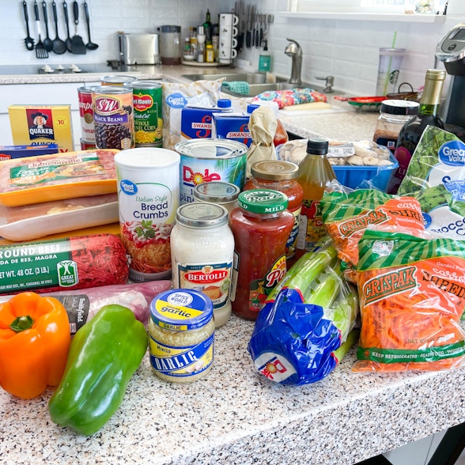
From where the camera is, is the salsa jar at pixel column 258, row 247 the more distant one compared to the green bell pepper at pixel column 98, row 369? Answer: yes
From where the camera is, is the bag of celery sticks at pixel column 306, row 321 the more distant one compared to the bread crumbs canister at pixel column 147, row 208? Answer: no
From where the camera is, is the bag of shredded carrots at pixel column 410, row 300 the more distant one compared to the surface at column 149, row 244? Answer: no
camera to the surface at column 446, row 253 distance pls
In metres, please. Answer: 0.793 m
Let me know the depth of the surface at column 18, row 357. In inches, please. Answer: 27.9 in
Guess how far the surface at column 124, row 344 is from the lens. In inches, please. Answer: 29.1 in
